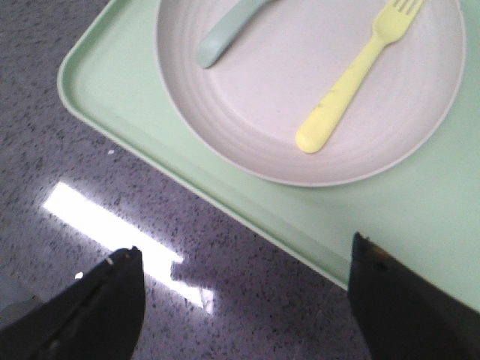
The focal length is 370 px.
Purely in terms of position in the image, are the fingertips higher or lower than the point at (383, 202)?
lower
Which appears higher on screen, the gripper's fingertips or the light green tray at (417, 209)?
the light green tray at (417, 209)
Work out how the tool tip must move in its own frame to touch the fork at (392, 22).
right by 118 millimeters, up by 77 millimeters and forward by 219 millimeters
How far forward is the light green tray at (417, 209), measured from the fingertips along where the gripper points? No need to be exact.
about 151 millimeters
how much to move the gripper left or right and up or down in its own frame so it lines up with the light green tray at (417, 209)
right by 129 millimeters and down by 52 millimeters
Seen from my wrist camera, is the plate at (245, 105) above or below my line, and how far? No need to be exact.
up by 19 millimeters
